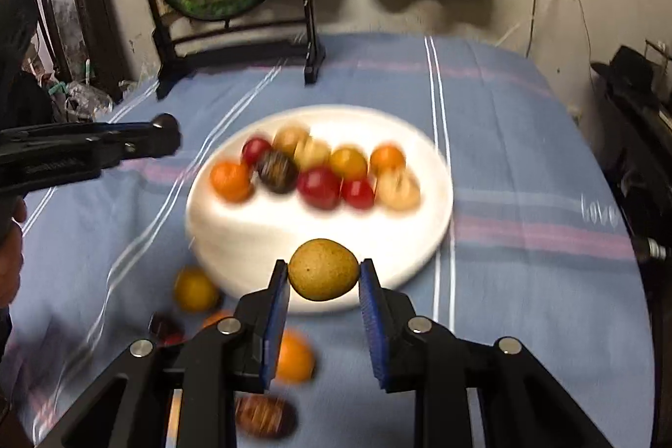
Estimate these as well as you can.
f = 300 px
- If the black stand seen at x=175, y=67 were pushed to the large red fruit seen at x=317, y=184, would it move closer to the viewer or farther from the viewer?
- Closer
- Quick one: is the smaller bright red fruit seen at x=358, y=193 closer to the lens than the black stand seen at x=175, y=67, or farther?
- Closer
- in the photo, does the smaller bright red fruit seen at x=358, y=193 have to go down or up to get to the black stand seen at x=175, y=67?
- Up
- The large red fruit seen at x=317, y=184 wider than 2.1cm? Yes or no?
- Yes
- If the robot picked up the large red fruit seen at x=317, y=184, would it need to carry it left or right to reach the black stand seen at x=175, y=67?
- Left
- Where is the smaller bright red fruit seen at x=358, y=193 relative to the black stand seen at x=175, y=67 in the image, left or right?
- Right
